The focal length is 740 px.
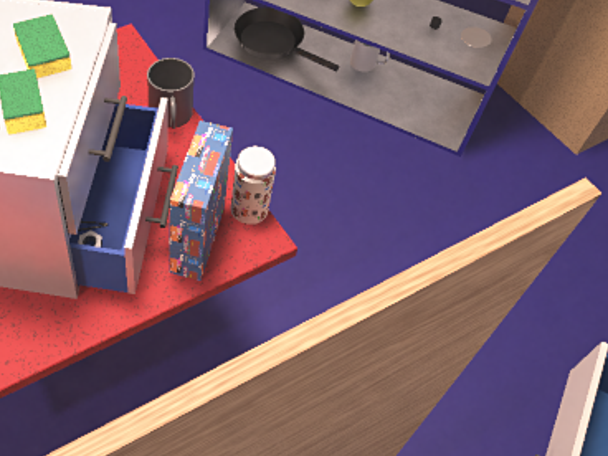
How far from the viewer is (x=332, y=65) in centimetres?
240.9

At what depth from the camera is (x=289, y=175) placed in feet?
7.372

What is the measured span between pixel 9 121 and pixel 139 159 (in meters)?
0.440

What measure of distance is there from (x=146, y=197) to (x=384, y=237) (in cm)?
109.6

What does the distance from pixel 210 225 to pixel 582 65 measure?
148.9 cm

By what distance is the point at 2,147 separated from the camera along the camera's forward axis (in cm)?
96.2

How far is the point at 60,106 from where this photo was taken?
1017mm

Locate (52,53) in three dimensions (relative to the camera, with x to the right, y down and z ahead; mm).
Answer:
(-364, -253, 1028)

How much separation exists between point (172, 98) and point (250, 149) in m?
0.223

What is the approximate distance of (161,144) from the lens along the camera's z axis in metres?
1.288

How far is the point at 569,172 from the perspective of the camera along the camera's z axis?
2.407 metres

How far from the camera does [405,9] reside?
7.481 ft

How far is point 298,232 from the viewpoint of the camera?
2.141 metres

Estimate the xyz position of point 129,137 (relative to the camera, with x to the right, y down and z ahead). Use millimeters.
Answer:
(-327, -169, 1369)
